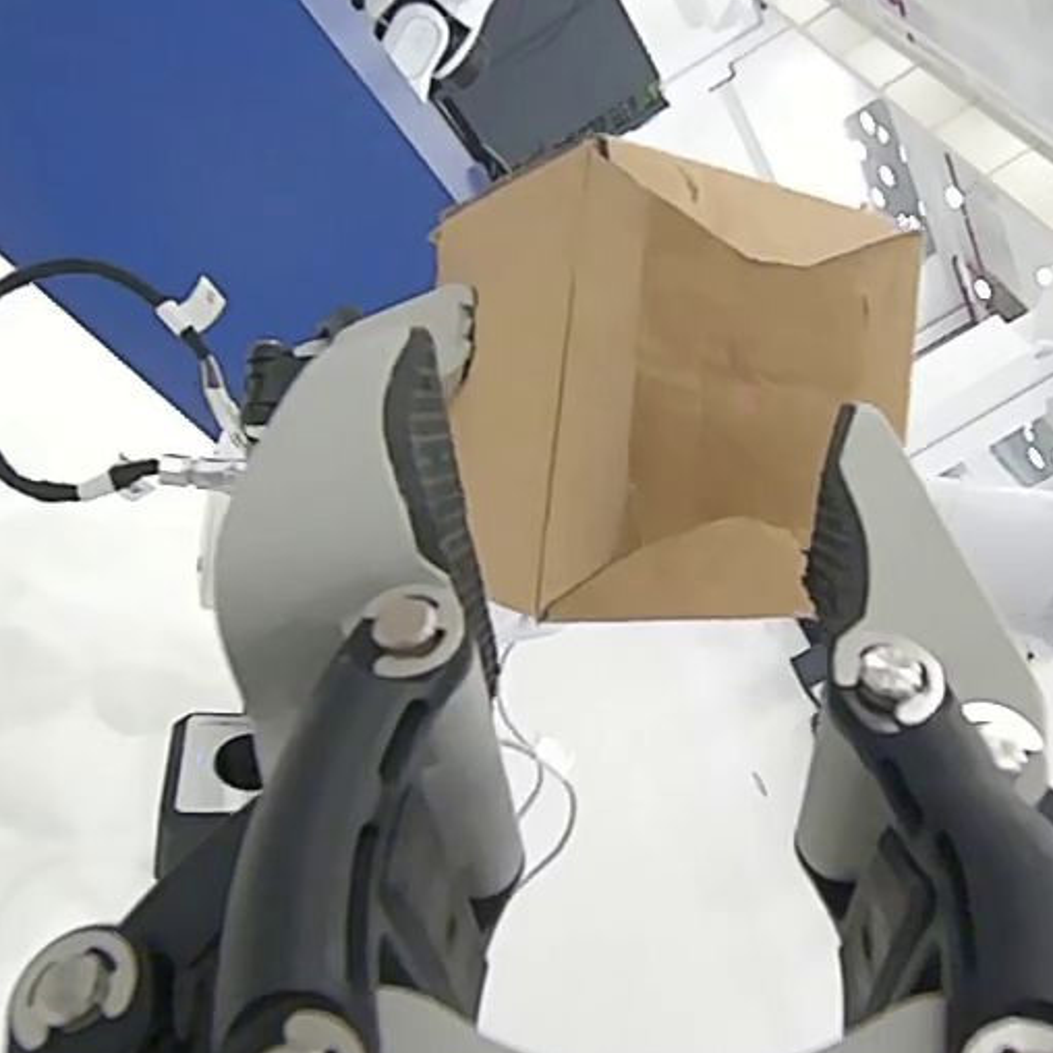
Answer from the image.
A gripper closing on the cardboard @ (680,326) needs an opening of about nine centimetres.
